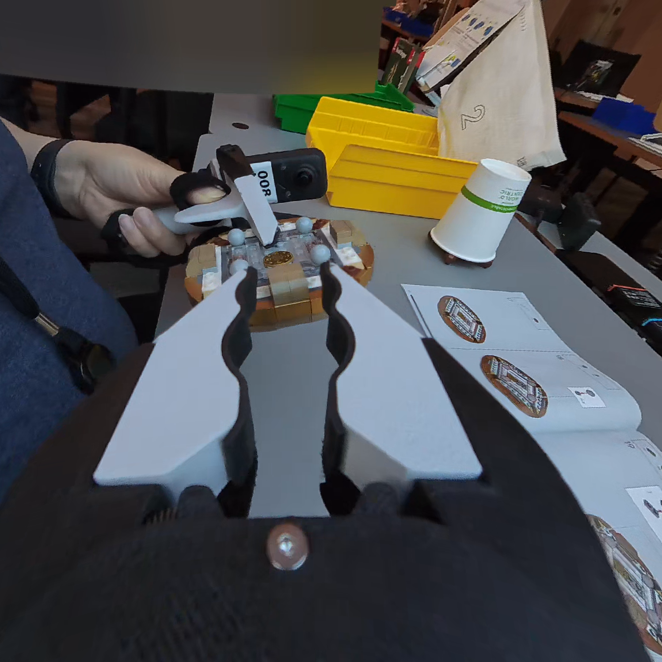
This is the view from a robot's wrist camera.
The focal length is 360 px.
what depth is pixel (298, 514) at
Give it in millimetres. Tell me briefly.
Close to 249 mm.
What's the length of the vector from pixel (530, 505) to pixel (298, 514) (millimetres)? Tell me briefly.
It's about 213 mm.
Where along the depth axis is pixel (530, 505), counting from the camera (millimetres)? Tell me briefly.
It's roughly 65 mm from the lens.
